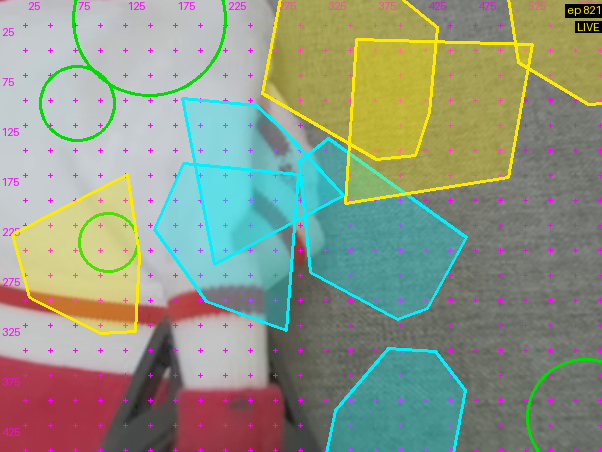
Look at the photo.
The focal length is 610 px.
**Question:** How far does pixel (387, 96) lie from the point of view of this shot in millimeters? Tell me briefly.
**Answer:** The distance from the camera to pixel (387, 96) is 154 millimetres.

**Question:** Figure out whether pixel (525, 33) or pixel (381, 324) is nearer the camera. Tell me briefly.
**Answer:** Between pixel (525, 33) and pixel (381, 324), the nearer to the camera turns out to be pixel (381, 324).

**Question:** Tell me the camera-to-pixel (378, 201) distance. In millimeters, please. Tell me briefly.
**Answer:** Looking through the camera, pixel (378, 201) is about 140 millimetres away.

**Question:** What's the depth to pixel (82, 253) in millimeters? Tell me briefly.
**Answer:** Looking through the camera, pixel (82, 253) is about 125 millimetres away.

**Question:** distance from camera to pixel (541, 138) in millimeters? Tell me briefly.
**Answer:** In camera coordinates, pixel (541, 138) has a depth of 143 millimetres.

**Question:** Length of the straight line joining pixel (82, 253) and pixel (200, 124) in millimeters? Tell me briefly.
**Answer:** The real-world distance between pixel (82, 253) and pixel (200, 124) is approximately 37 millimetres.

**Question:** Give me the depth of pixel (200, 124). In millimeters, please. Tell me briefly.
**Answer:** From where the picture was taken, pixel (200, 124) is about 123 millimetres away.

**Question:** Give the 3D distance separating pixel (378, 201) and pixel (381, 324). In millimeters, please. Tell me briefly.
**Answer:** Measured point to point, pixel (378, 201) and pixel (381, 324) are 29 millimetres apart.

